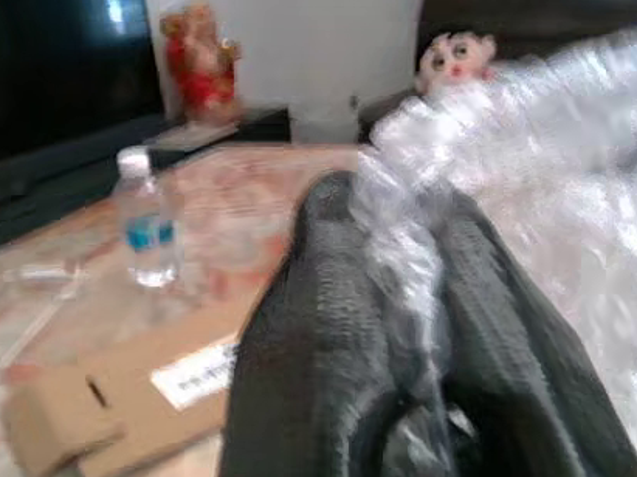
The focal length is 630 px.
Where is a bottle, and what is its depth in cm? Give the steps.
Position in the image: (148, 226)
Opposite edges: (135, 148), (157, 287)
Apparent size = √((157 - 135)² + (287 - 148)²) = 141 px
Physical size ≈ 14.0 cm
Distance from the camera = focal length × physical size / apparent size = 630 × 14.0 / 141 = 62.6 cm
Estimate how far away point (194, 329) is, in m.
0.517
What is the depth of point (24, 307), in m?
0.623
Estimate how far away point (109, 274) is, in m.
0.676
